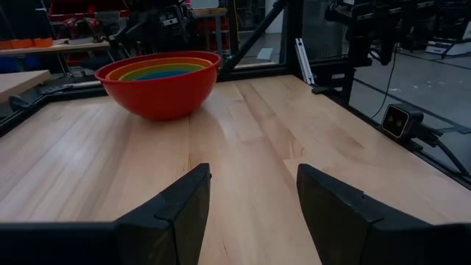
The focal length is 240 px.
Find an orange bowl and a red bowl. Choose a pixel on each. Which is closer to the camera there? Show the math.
Orange bowl: at (151, 62), depth ~ 60.0 cm
Red bowl: at (163, 99), depth ~ 44.1 cm
Comparison: 44.1 < 60.0
Answer: red bowl
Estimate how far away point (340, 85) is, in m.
0.799
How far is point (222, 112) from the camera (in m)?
0.539
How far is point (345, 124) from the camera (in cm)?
45.5
